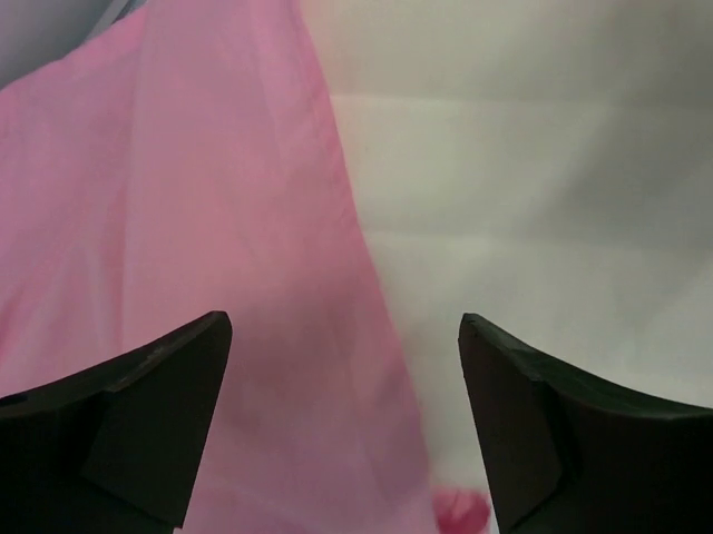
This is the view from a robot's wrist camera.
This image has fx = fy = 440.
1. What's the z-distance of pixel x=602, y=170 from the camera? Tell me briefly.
The range from the camera to pixel x=602, y=170 is 22.7 centimetres.
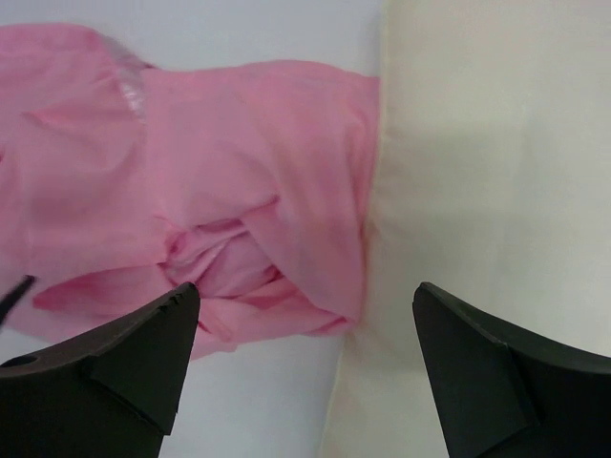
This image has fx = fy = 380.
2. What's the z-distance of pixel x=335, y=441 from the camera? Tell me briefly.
The range from the camera to pixel x=335, y=441 is 29.7 centimetres.
